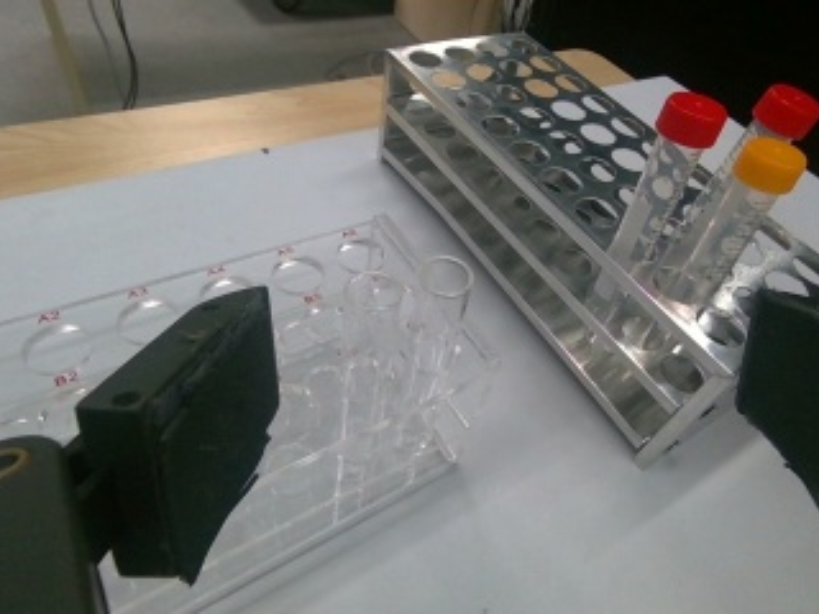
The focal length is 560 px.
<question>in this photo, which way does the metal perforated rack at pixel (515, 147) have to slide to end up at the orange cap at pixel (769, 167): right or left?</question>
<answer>Right</answer>
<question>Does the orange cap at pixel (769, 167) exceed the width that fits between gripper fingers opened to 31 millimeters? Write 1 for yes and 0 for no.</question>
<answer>0</answer>
